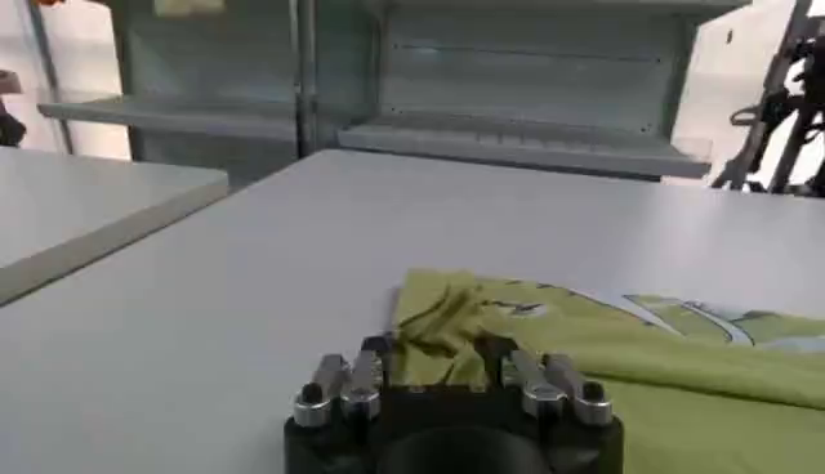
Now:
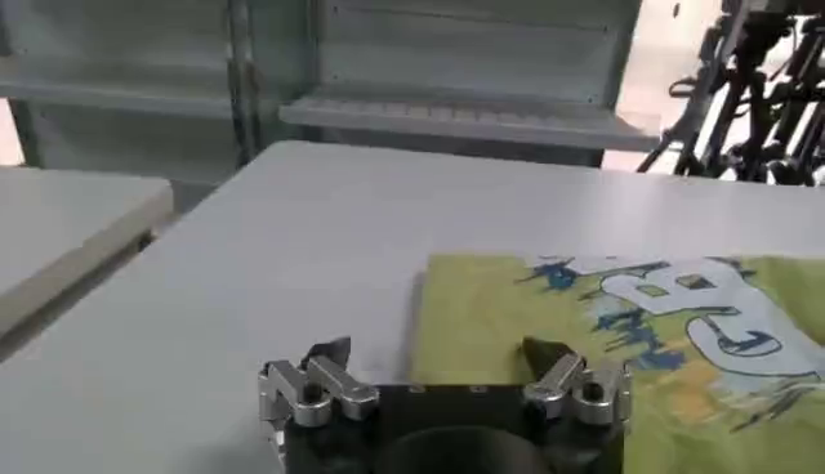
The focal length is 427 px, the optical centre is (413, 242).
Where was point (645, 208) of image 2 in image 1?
[650, 210]
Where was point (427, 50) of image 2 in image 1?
[479, 83]
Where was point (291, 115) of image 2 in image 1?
[349, 138]
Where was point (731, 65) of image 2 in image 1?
[798, 90]
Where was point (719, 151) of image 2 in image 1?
[786, 179]
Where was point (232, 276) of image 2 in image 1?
[256, 234]
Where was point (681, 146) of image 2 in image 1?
[743, 173]
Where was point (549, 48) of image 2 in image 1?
[601, 79]
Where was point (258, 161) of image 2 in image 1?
[302, 163]
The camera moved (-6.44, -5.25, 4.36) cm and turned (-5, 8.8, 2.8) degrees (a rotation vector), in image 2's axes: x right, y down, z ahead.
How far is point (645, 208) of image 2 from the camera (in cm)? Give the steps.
In image 1: (650, 210)
Lens distortion: small
With the camera's turn undone = (650, 210) rotated by (5, -8.8, -2.8) degrees = (570, 166)
Parallax in x = 570 - 645 = -75 px
Pixels from centre = 570 - 413 = 157 px
Depth = (focal length * move right - pixels from centre * move ahead) / parallax = (427 * (-6.44) - 157 * 4.36) / (-75) = (-2749.88 - 684.52) / (-75) = -3434.4 / (-75) = 45.8 cm
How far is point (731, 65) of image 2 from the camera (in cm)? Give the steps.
In image 1: (798, 90)
Lens distortion: small
With the camera's turn undone = (798, 90) rotated by (5, -8.8, -2.8) degrees = (696, 51)
Parallax in x = 696 - 731 = -35 px
Pixels from centre = 696 - 413 = 283 px
Depth = (focal length * move right - pixels from centre * move ahead) / parallax = (427 * (-6.44) - 283 * 4.36) / (-35) = (-2749.88 - 1233.88) / (-35) = -3983.76 / (-35) = 113.8 cm
